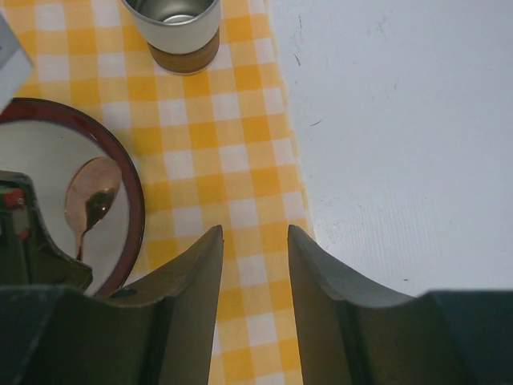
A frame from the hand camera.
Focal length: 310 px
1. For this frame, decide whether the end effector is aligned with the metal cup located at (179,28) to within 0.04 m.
No
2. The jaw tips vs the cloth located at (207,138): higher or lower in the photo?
Lower
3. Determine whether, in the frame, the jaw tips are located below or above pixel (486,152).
Below
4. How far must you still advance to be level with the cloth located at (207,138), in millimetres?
145 mm
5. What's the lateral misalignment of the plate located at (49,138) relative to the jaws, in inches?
Left: 7 in
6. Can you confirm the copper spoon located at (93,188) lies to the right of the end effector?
No
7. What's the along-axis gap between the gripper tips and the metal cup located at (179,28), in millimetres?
157 mm
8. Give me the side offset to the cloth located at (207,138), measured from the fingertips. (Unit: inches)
Left: 2 in
